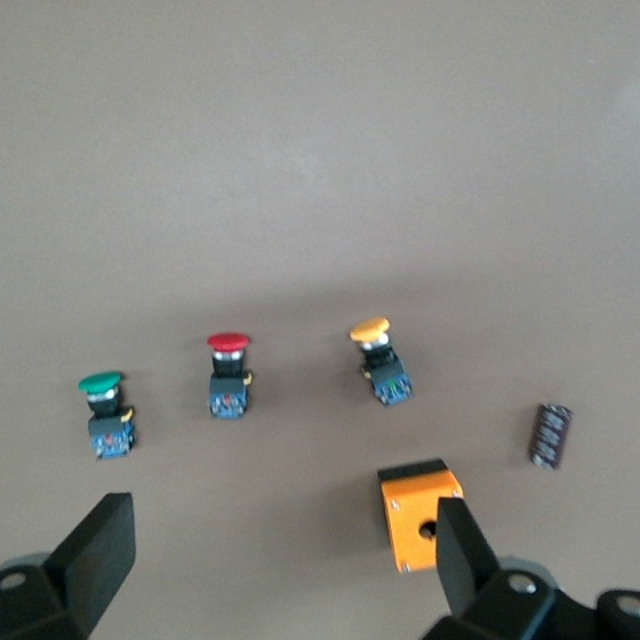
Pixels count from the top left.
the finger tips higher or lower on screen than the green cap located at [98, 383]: Lower.
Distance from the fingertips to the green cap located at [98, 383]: 38.3 centimeters.
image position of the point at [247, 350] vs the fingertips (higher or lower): Higher.
